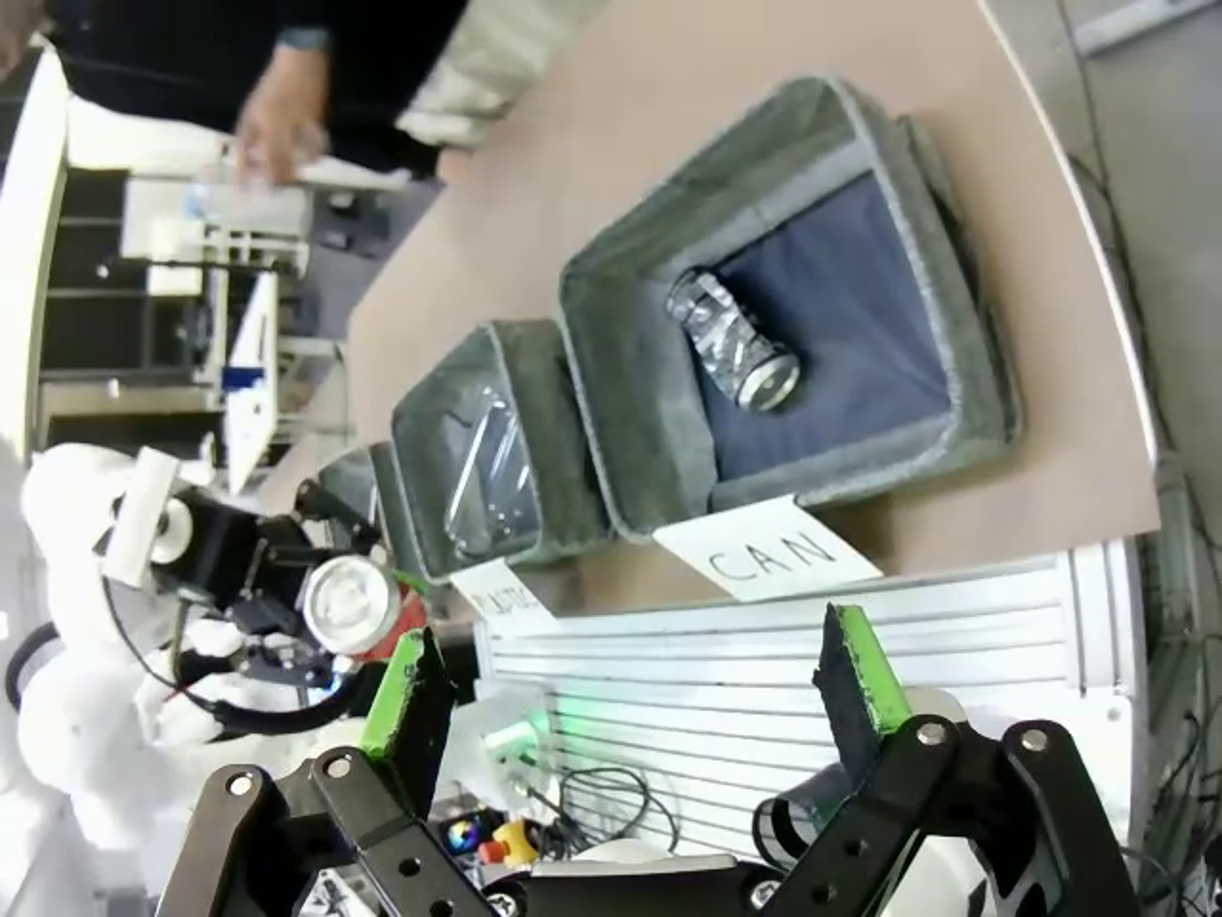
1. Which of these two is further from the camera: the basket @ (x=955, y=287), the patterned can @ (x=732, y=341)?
the patterned can
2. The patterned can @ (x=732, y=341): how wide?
5.1cm
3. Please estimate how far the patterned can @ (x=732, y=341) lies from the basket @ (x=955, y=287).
17.4cm
